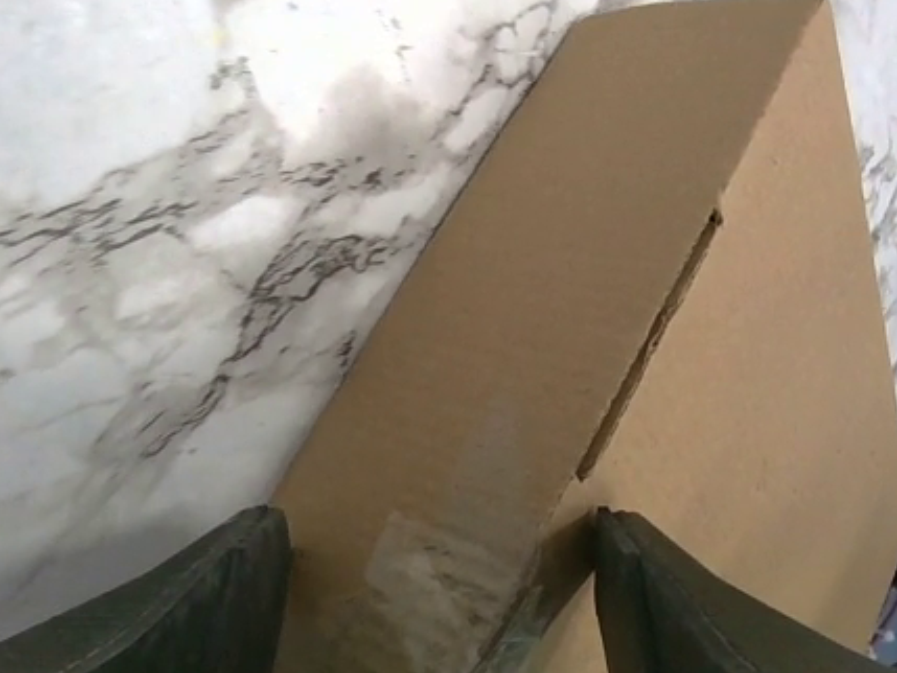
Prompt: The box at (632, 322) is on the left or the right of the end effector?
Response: right

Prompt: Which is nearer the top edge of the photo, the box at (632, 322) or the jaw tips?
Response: the box at (632, 322)

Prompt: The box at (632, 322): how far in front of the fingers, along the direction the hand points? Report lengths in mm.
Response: 27

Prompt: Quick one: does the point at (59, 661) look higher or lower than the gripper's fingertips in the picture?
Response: lower

